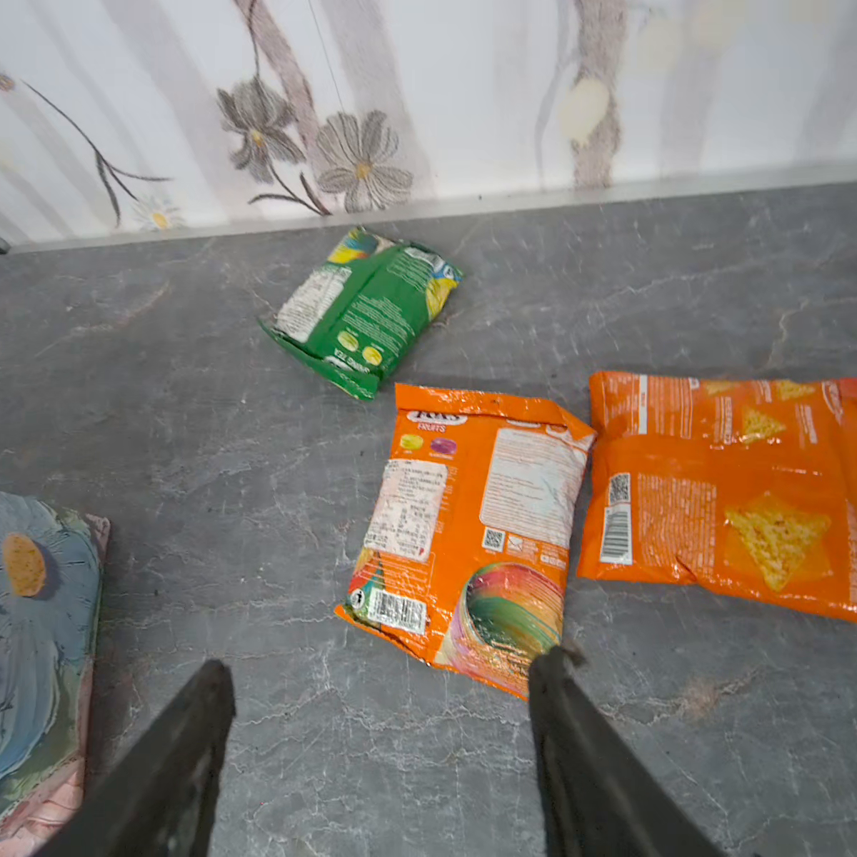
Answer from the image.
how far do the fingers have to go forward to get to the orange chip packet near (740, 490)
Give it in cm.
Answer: about 15.0 cm
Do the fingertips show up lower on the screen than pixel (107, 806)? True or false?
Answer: false
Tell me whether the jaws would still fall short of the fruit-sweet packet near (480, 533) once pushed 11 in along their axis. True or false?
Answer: false
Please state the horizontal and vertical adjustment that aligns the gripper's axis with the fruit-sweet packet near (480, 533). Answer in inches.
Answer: 2.6 in to the right; 4.1 in down
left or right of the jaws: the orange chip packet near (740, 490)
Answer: right
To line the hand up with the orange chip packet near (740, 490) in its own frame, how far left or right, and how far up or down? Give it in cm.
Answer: 19.8 cm to the right; 6.5 cm down
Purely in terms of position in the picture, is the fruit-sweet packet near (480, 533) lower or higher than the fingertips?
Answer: higher
